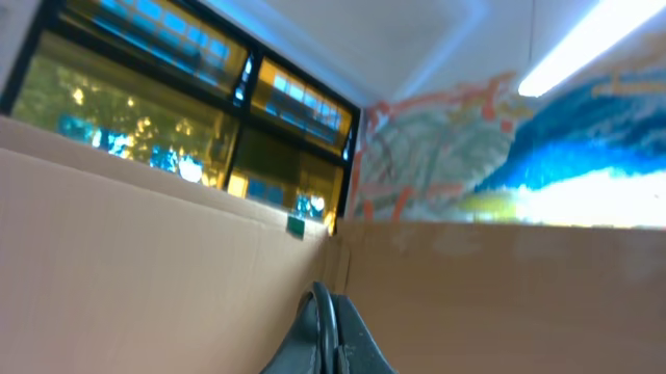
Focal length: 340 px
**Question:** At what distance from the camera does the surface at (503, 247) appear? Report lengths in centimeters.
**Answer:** It's 50.7 cm away.

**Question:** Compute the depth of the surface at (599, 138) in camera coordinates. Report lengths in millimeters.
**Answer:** The surface at (599, 138) sits about 1469 mm away.

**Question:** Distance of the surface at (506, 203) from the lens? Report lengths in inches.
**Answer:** Close to 66.5 in.

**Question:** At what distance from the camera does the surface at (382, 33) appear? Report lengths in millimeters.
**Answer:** Looks like 1894 mm.

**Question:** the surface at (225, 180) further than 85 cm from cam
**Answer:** Yes.

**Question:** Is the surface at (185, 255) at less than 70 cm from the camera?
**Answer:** Yes.

